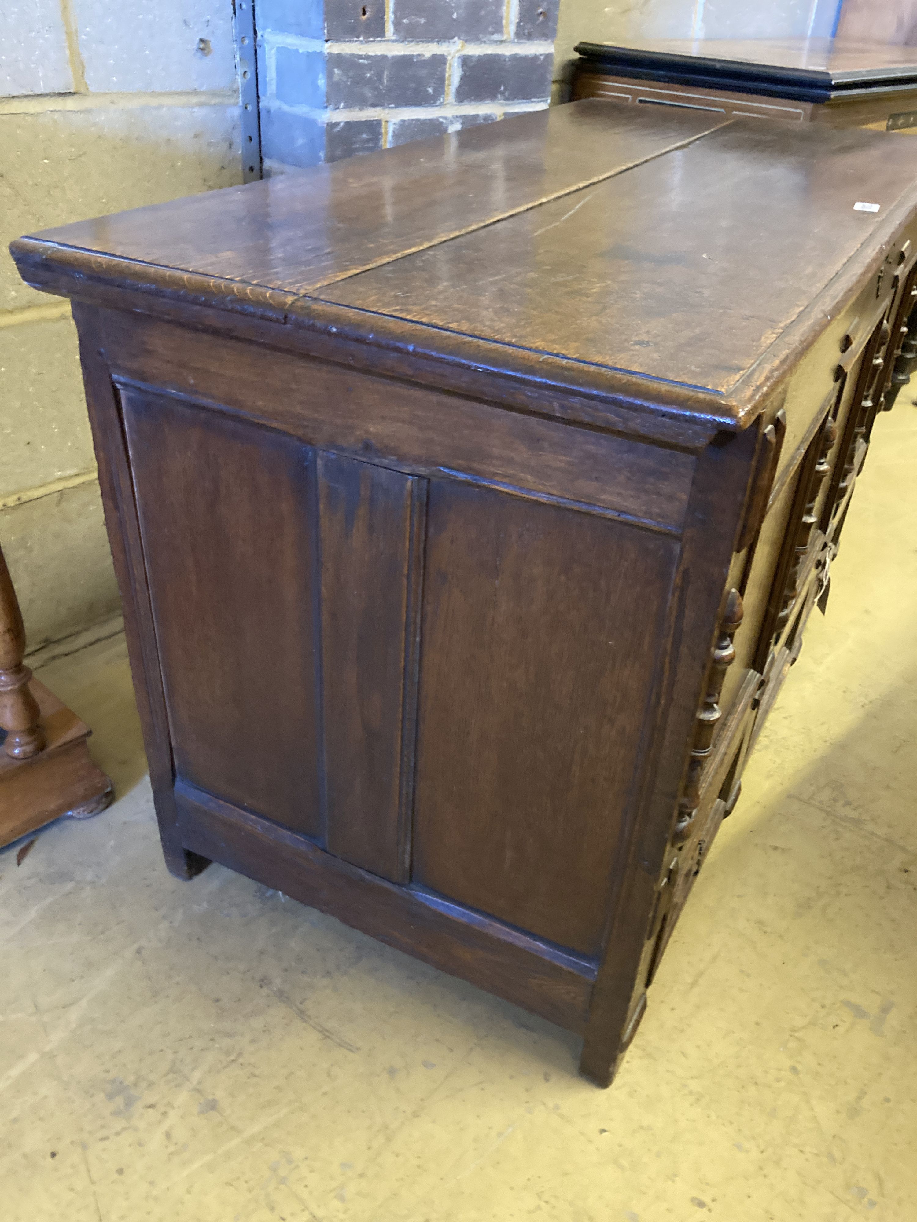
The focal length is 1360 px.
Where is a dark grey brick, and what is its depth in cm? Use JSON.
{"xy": [385, 80], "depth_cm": 184.0}
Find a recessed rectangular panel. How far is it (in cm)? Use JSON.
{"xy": [533, 705], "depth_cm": 129.1}
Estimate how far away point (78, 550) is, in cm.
201.1
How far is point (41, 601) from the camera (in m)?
1.997
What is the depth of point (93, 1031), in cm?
150.2
